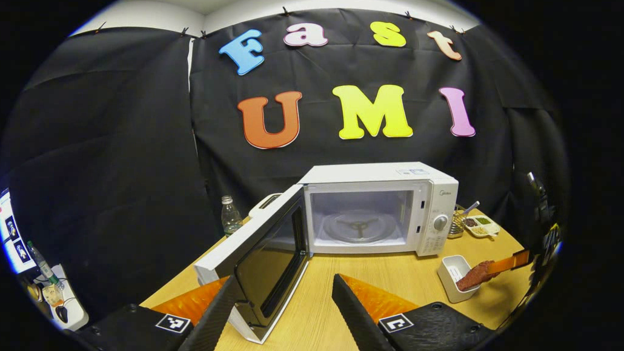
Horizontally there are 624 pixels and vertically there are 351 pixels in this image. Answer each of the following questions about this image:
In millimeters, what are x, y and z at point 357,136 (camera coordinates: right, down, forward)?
(202, -197, 818)

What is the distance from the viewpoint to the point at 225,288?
4.10 inches

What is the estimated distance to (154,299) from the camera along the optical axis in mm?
252

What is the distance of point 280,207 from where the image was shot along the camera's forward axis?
32.5 centimetres

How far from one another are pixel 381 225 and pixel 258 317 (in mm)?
470

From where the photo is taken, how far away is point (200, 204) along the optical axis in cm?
82.8

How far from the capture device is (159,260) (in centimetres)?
62.1

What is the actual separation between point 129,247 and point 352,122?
119.3 centimetres

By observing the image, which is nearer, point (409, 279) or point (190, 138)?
point (409, 279)

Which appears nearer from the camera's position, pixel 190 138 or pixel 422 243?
pixel 422 243

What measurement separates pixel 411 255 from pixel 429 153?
56.2 centimetres

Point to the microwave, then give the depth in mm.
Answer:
(382, 213), 620 mm

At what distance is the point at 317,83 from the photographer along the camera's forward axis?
0.80 m

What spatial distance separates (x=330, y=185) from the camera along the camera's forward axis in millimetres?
443

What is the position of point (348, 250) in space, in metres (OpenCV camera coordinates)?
(0.103, 0.228, 0.483)

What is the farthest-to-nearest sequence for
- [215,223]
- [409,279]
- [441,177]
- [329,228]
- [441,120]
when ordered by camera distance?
[215,223], [441,120], [329,228], [441,177], [409,279]

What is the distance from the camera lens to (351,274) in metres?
0.40

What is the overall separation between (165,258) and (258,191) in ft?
2.02
